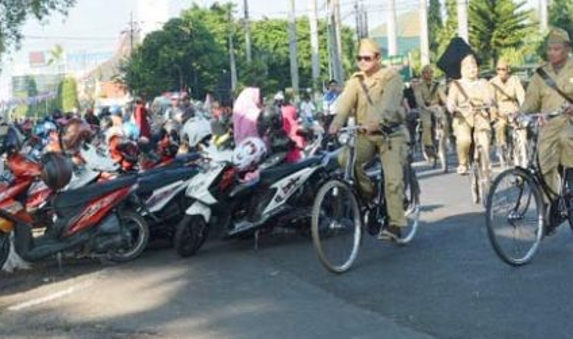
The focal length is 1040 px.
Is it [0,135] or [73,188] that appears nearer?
[73,188]

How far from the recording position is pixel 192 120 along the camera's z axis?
15.4 m

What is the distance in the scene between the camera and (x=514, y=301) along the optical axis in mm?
6746

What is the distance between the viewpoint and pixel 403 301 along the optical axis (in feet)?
22.9

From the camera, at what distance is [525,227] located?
805cm

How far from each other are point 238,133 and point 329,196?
4021 mm

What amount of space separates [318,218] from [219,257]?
1959 mm

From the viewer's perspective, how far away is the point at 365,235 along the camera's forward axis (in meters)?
9.76

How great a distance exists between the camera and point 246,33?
2574 inches

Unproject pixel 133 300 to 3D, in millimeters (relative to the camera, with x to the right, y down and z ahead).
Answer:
(-1150, 983, 7763)

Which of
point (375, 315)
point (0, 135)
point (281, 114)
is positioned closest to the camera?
point (375, 315)

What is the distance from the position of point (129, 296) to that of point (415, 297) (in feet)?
7.44

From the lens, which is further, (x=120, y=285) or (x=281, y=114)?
(x=281, y=114)

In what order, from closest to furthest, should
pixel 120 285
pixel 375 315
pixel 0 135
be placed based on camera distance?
1. pixel 375 315
2. pixel 120 285
3. pixel 0 135

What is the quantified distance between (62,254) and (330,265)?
2999mm

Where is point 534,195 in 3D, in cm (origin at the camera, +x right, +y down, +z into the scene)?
(195, 20, 816)

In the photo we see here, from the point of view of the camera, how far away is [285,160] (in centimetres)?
1030

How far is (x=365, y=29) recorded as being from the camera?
76.5 metres

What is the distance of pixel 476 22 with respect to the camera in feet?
178

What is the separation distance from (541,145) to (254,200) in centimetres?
272

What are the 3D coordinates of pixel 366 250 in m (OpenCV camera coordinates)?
(0.72, 0.73, 9.29)

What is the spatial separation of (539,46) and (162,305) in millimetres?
39351

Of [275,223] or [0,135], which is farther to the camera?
[0,135]
